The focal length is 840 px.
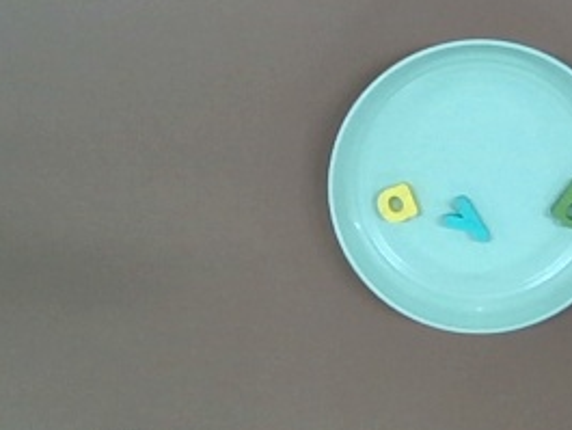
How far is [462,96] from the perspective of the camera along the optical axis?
538mm

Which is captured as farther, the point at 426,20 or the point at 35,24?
the point at 35,24

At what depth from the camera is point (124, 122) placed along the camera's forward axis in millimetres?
602

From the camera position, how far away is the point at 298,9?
55.4cm

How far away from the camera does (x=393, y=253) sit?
576 mm

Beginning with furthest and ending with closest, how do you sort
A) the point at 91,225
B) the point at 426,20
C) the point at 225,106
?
the point at 91,225 > the point at 225,106 > the point at 426,20

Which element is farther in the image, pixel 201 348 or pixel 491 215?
pixel 201 348

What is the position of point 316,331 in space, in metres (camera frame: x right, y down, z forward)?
(0.024, 0.083, 0.612)

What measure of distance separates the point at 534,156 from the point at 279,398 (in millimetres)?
257

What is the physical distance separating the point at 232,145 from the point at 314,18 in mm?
105

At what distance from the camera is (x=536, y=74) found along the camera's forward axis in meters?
0.517

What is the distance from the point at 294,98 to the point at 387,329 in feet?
0.577

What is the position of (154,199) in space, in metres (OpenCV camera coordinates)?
(-0.089, -0.012, 0.612)

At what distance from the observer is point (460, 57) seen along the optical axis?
20.68 inches

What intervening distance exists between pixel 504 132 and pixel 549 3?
90mm

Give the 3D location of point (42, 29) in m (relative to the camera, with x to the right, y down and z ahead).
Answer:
(-0.161, -0.127, 0.597)

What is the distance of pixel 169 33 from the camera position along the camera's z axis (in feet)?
1.896

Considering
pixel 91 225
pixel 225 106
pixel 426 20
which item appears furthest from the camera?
pixel 91 225

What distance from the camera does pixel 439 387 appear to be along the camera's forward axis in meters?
0.603

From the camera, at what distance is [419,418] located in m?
0.613

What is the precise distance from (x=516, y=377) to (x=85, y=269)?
1.042ft

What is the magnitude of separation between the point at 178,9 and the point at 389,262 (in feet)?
0.726

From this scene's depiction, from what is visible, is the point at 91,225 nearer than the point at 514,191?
No
